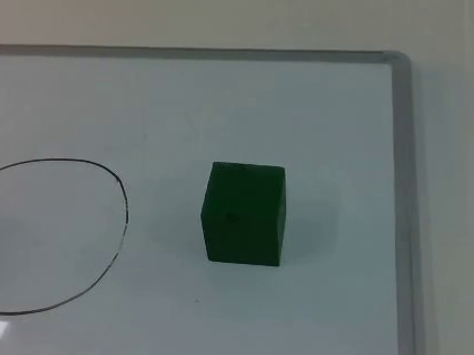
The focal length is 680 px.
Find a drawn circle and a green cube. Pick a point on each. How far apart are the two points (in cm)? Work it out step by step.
Drawn circle: pixel (28, 237), depth ≈ 49.8 cm
Green cube: pixel (243, 208), depth ≈ 43.5 cm
Gap in the image plane ≈ 15.9 cm
Depth gap = 49.8 - 43.5 = 6.3 cm
Distance = sqrt(gap in the image plane^2 + depth gap^2) = sqrt(15.9^2 + 6.3^2) = 17.1 cm
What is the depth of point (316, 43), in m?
0.640
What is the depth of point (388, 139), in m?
0.546
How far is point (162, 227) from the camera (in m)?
0.498
